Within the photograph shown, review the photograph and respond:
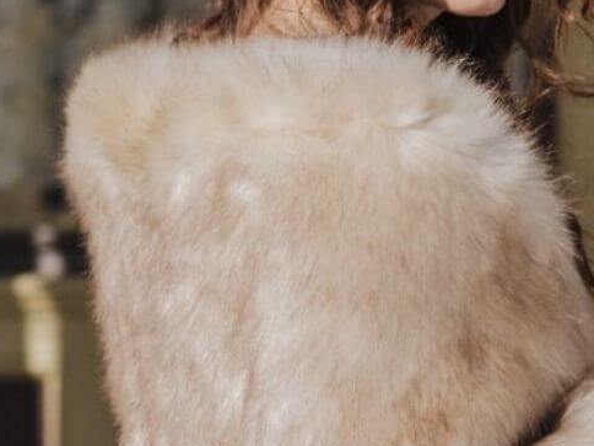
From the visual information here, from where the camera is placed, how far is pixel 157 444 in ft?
7.71

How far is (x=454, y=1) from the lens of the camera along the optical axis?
2540 millimetres

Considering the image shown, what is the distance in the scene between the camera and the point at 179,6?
255 inches

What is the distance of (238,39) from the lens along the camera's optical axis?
7.95ft

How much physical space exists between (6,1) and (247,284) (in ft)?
14.3

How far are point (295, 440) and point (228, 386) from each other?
84 millimetres

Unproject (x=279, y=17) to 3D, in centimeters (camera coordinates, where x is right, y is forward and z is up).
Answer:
(-2, 251, 20)

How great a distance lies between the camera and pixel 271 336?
222 centimetres

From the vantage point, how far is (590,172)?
623 centimetres

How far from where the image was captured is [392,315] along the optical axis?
7.16ft

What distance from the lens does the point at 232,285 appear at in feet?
7.35

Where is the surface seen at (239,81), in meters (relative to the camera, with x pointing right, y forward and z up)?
(-0.05, 2.27, 0.13)

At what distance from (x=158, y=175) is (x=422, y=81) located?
0.83 ft

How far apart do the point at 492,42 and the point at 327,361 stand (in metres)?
0.74

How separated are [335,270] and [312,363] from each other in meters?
0.08

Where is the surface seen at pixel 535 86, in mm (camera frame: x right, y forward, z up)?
(254, 2736, 147)

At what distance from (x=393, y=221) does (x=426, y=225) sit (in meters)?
0.03

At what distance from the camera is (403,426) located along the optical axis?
219cm
